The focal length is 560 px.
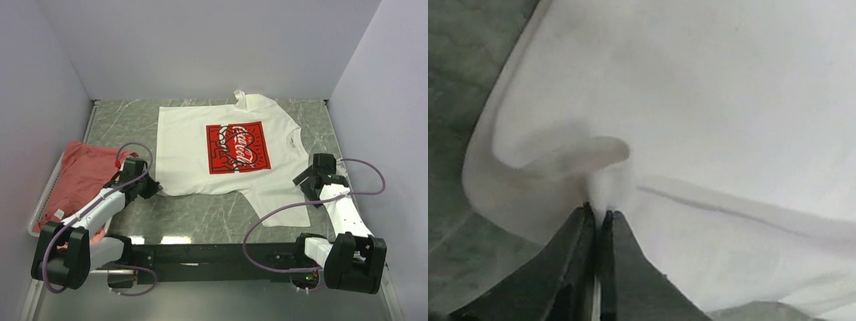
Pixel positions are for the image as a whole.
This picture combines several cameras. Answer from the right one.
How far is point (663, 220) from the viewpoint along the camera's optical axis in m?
0.21

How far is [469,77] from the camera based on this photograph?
14.5cm

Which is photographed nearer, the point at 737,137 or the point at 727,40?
the point at 727,40

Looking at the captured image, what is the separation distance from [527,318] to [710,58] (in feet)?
0.42

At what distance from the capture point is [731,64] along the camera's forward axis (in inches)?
7.57

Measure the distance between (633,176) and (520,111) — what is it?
0.05 meters

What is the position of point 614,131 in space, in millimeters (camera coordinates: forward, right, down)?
(179, -9, -9)

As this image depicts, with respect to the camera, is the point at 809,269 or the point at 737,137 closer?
the point at 737,137

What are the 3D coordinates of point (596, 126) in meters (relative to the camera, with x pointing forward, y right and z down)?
(0.174, -0.014, -0.010)

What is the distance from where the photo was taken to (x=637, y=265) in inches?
4.03

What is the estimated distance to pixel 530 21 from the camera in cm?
14.8

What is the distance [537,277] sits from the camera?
94mm

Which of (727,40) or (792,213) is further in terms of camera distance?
(792,213)

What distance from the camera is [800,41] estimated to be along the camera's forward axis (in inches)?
8.07

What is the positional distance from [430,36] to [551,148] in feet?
0.16

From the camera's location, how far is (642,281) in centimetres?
9.4

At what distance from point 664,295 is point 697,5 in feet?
0.37

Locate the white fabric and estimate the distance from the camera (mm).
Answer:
(781, 25), 197 mm
